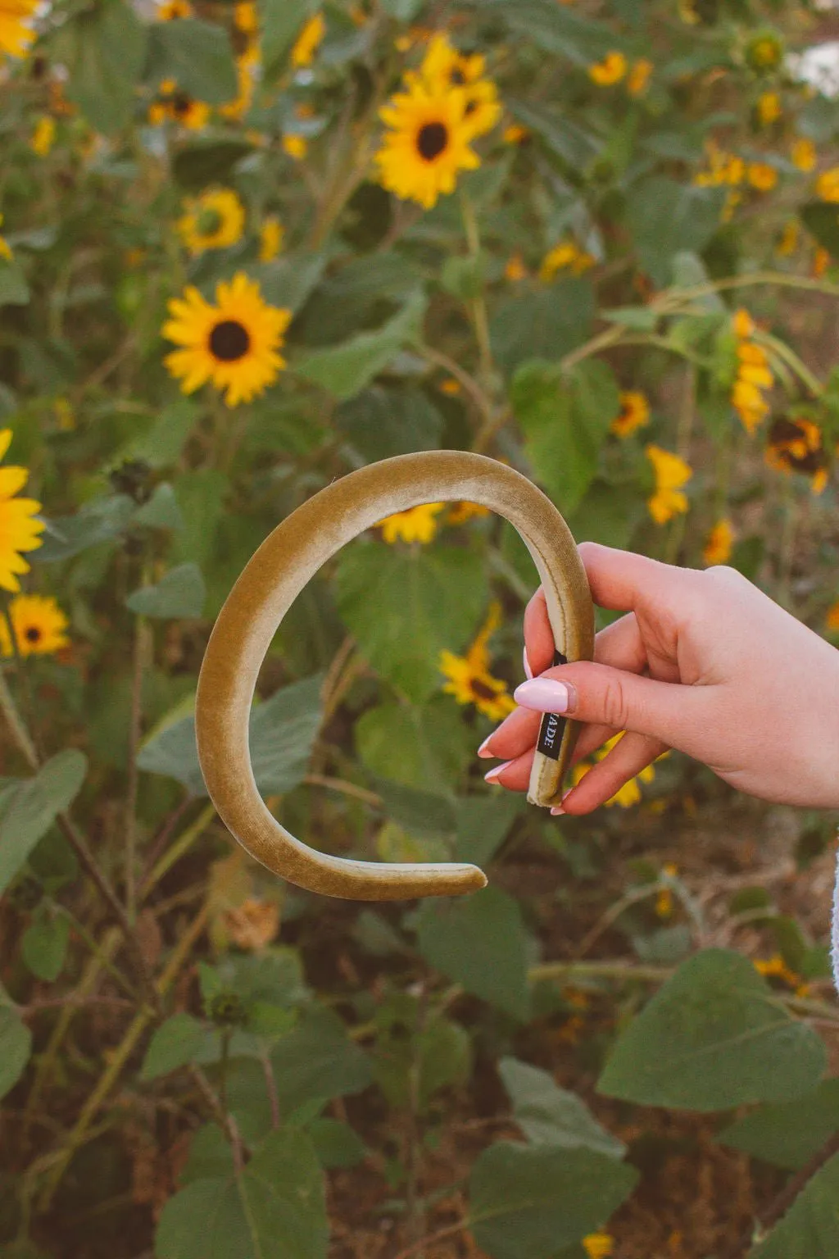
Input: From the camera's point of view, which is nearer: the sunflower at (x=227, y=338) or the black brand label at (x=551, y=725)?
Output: the black brand label
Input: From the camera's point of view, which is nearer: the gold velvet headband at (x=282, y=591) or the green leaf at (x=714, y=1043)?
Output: the gold velvet headband
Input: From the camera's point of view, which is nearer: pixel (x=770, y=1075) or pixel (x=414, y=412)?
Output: pixel (x=770, y=1075)
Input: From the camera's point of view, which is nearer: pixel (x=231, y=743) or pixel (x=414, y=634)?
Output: pixel (x=231, y=743)
